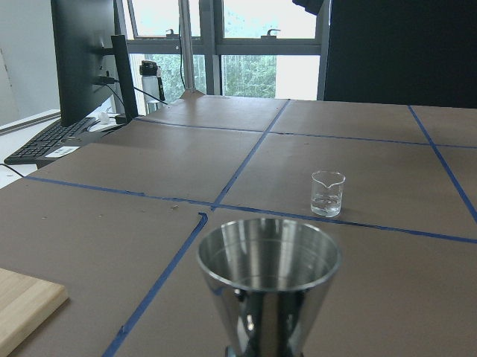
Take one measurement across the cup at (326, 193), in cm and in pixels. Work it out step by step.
Physical span ≈ 4.4 cm
Edges: (311, 192), (341, 195)
Span in pixels = √((341 - 311)² + (195 - 192)²) = 30 px
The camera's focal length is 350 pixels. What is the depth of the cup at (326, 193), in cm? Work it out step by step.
Distance from the camera = focal length · physical span / span in pixels = 350 · 4.4 / 30 = 51.3 cm
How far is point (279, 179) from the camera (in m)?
0.654
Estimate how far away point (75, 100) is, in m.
0.871
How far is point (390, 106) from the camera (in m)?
1.140
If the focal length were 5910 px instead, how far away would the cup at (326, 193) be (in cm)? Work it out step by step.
Distance from the camera = focal length · physical span / span in pixels = 5910 · 4.4 / 30 = 866.8 cm
